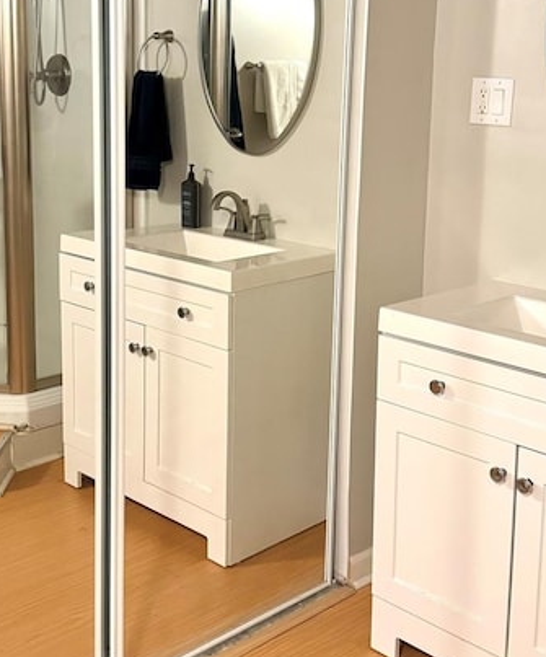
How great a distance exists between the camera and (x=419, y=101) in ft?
9.12

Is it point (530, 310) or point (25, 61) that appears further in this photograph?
point (530, 310)

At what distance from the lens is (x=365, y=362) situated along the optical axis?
2803 millimetres

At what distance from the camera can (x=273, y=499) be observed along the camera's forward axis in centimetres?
282

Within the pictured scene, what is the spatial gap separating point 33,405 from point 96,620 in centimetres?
52

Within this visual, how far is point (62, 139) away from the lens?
7.16ft

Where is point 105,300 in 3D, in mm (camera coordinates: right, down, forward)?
(-370, -62, 2209)

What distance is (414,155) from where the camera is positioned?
9.21 ft

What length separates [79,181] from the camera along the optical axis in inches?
86.9

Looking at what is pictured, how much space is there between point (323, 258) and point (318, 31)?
599 mm

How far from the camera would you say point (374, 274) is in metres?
2.77

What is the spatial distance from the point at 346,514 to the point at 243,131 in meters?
1.12

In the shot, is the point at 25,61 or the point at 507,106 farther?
the point at 507,106

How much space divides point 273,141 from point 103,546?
1.07 m

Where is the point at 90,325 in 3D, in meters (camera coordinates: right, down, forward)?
(-0.41, -0.01, 2.25)

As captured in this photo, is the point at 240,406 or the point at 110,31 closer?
the point at 110,31

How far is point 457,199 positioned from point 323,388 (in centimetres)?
65

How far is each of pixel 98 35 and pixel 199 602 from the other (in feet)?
4.81

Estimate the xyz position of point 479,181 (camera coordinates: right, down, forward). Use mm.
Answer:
(571, -405, 2750)

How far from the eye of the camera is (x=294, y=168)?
2582 millimetres

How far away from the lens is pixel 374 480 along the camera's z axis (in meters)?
2.80
